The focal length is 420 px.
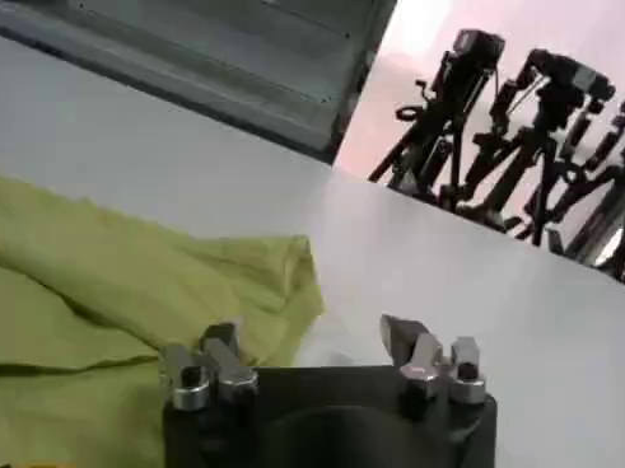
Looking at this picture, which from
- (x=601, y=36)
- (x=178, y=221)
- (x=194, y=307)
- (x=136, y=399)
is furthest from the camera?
(x=601, y=36)

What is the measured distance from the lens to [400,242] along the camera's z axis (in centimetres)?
41.9

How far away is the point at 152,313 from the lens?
0.214 meters

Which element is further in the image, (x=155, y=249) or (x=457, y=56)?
(x=457, y=56)

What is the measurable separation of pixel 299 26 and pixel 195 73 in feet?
1.184

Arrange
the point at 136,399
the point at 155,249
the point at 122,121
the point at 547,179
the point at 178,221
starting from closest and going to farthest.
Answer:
1. the point at 136,399
2. the point at 155,249
3. the point at 178,221
4. the point at 122,121
5. the point at 547,179

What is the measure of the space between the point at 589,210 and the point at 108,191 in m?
1.414

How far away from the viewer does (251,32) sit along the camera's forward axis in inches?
49.60

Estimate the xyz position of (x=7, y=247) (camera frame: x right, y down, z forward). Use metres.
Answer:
(-0.161, 0.007, 0.217)

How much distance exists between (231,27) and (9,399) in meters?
1.305

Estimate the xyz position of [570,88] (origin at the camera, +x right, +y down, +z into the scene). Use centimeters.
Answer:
(63.9, -36.0, 105.2)

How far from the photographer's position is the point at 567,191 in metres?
1.295

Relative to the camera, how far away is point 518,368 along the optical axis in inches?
11.64

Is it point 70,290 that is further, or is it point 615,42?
point 615,42

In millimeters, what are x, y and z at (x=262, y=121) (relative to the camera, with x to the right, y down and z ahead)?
(-118, -265, 998)

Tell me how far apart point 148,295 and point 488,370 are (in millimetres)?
221

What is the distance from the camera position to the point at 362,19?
4.000ft

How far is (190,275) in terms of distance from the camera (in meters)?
0.253

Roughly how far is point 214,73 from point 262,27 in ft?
0.746

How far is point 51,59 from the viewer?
1.795 feet

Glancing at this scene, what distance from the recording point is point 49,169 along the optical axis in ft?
0.994

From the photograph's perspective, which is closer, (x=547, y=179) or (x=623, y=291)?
(x=623, y=291)

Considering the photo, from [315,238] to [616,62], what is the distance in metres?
1.537
